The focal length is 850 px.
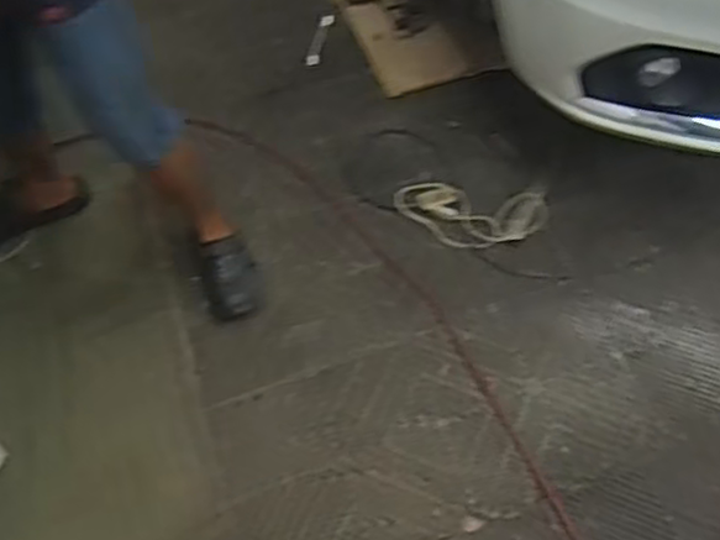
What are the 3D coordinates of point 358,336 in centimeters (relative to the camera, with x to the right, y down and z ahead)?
(0.4, 13.4, 175.8)

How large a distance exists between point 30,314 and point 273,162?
1.988 feet

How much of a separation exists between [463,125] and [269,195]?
1.636 feet

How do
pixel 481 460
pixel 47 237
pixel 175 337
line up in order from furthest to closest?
pixel 47 237 > pixel 175 337 > pixel 481 460

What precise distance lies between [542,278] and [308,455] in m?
0.610

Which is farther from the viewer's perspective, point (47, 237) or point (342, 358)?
point (47, 237)

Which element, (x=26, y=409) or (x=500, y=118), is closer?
(x=26, y=409)

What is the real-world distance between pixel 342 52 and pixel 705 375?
1.224 metres

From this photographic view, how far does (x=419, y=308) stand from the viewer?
1.766 metres

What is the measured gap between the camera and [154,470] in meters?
1.669

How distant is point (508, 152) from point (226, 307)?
0.745 m

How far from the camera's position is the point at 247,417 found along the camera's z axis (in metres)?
1.707

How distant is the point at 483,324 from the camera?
1.800m

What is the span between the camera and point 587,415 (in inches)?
65.23

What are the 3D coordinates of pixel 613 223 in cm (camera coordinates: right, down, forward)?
(60.2, -11.0, 195.2)

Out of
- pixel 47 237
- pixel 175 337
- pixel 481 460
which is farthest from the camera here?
pixel 47 237

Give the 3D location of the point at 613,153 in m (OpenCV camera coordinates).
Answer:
(0.606, -0.277, 1.959)

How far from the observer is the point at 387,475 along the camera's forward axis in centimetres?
160.9

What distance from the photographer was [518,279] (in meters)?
1.838

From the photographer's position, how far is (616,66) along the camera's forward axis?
147.9cm

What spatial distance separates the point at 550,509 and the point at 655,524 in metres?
0.190

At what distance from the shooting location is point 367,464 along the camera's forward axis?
1.630 m

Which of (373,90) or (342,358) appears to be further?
(373,90)
